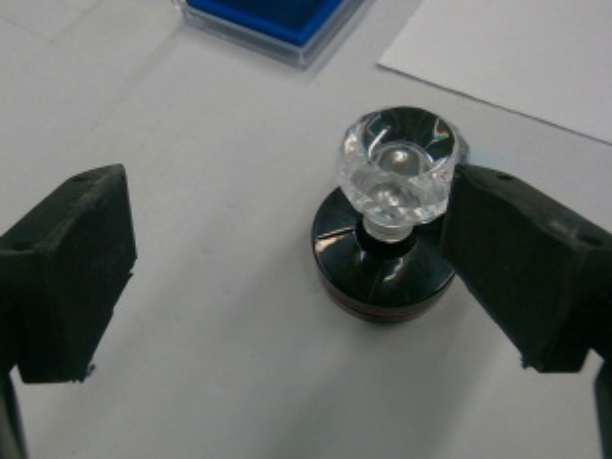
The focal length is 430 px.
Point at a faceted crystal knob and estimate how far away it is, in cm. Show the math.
Pixel: (403, 148)
Edge pixels: (347, 199), (457, 133)
Span in the image = sqrt((457 - 347)**2 + (199 - 133)**2) = 128 px
True span ~ 3.1 cm
Distance = focal length * true span / span in the image = 430 * 3.1 / 128 = 10.4 cm
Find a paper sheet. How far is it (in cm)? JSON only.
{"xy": [565, 50], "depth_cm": 20.2}
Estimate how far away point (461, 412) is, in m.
0.14
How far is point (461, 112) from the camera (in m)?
0.20
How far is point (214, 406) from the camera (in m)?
0.16
